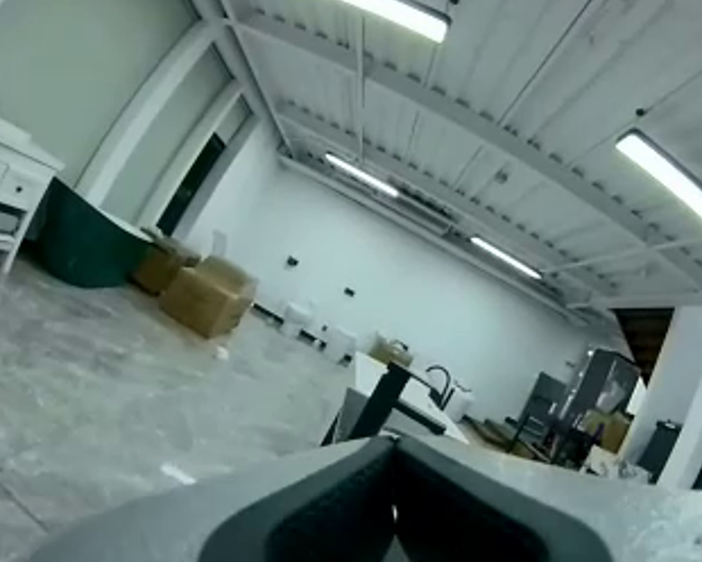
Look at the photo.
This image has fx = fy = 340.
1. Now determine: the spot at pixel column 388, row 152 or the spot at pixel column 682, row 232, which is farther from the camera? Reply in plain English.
Probably the spot at pixel column 388, row 152.
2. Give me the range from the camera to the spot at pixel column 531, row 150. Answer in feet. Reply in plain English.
Approximately 8.8 feet.
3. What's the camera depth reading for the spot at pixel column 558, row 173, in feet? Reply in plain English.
Looks like 8.7 feet.
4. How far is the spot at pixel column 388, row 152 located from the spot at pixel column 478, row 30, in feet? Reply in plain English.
approx 8.5 feet
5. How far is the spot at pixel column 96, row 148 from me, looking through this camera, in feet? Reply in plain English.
Around 9.1 feet.
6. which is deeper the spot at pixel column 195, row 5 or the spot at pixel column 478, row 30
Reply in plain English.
The spot at pixel column 195, row 5, by depth.
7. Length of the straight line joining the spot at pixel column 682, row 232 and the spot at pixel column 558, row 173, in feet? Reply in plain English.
They're about 4.5 feet apart.
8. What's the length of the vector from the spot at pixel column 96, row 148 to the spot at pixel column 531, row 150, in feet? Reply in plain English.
They're about 13.3 feet apart.
